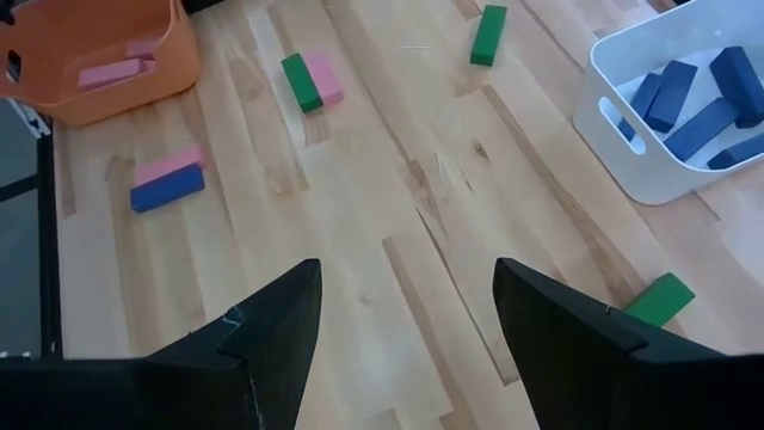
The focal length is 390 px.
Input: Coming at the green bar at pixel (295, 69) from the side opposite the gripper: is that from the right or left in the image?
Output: Left
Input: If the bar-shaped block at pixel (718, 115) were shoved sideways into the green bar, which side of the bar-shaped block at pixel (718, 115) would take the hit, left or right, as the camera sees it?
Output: Left
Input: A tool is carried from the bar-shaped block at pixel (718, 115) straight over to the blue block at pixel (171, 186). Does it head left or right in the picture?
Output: Left
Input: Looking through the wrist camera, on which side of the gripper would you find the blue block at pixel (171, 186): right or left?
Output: Left
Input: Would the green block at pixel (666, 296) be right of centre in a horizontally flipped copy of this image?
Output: No
